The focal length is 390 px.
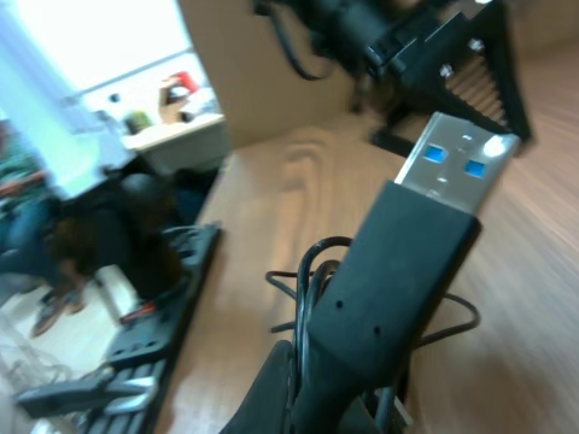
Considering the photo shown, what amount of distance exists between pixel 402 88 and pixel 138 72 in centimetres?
242.7

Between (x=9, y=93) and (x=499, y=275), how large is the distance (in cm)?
42.1

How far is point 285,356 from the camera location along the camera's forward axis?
82 mm

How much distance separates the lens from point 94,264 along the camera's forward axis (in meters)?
0.363

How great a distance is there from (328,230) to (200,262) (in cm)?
15.8

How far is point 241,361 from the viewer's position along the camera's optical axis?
0.342 metres

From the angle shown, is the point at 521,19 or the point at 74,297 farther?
the point at 74,297

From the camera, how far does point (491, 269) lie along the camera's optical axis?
322 mm

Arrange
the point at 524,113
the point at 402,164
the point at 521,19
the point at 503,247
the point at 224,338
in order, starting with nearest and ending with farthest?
the point at 524,113 → the point at 503,247 → the point at 224,338 → the point at 402,164 → the point at 521,19

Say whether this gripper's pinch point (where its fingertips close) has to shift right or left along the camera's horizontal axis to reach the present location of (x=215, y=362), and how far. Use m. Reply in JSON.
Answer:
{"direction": "left", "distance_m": 0.070}

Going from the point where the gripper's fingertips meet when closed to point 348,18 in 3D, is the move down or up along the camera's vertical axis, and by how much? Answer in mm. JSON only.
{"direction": "up", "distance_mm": 156}

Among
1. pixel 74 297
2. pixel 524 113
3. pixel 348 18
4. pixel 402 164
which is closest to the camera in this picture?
pixel 524 113

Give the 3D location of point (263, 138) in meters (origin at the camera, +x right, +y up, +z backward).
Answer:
(-0.058, 0.181, -0.902)

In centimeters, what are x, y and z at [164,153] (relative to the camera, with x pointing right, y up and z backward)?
(-65.9, 33.6, -210.0)

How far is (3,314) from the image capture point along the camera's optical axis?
2.624 metres

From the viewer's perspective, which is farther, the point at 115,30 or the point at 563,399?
the point at 115,30

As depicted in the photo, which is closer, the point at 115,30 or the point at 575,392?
the point at 575,392

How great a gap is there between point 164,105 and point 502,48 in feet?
6.800

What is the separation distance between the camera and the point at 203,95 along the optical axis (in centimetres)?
203.7

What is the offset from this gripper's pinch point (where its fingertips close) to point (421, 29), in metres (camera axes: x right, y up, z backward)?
(0.069, 0.138, -0.116)

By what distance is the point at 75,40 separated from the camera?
2.202 meters

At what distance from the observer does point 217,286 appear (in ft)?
1.498

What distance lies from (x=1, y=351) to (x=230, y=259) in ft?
6.707

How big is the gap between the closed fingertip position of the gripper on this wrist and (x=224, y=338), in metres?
0.299

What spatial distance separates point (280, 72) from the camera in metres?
0.818

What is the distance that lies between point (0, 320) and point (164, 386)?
8.756 feet

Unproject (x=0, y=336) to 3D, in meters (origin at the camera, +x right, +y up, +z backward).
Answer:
(-1.535, -0.639, -2.130)
